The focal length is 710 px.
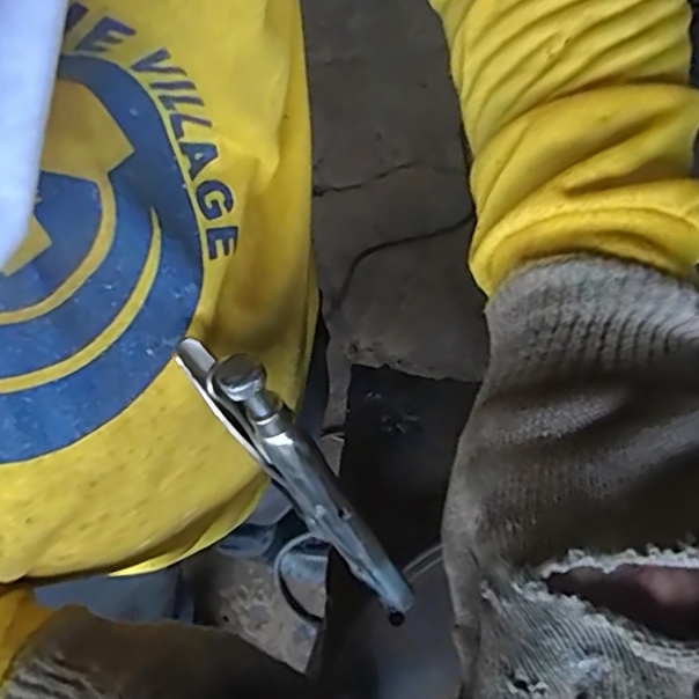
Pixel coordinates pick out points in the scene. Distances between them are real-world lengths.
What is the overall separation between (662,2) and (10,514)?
0.936ft

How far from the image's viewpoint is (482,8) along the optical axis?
0.26 meters

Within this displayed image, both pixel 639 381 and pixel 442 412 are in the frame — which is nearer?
pixel 639 381

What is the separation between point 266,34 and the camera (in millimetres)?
205

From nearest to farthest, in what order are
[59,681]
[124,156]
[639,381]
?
[639,381] → [124,156] → [59,681]

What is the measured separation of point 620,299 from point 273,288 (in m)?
0.13

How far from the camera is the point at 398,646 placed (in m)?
0.34

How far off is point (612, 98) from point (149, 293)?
0.16m

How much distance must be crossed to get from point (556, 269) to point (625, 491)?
71 mm

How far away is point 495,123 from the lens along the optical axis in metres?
0.26

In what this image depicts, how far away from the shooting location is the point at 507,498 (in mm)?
190

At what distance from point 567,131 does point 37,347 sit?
182 millimetres

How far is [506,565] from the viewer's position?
7.04 inches

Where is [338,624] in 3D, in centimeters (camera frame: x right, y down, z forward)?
(-0.5, 13.4, 34.8)

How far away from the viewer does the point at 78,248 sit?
0.22 m

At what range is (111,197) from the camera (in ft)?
0.71

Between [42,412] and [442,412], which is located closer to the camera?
[42,412]

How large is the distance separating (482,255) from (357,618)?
19.8 cm

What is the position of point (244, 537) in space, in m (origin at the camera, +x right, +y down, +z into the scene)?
(-0.154, 0.276, 1.044)

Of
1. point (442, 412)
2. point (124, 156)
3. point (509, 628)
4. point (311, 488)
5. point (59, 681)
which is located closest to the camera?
point (509, 628)

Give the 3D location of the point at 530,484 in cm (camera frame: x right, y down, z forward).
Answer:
(4.8, 3.6, 18.8)

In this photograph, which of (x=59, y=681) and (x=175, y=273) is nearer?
(x=175, y=273)

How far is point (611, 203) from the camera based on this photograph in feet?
0.70
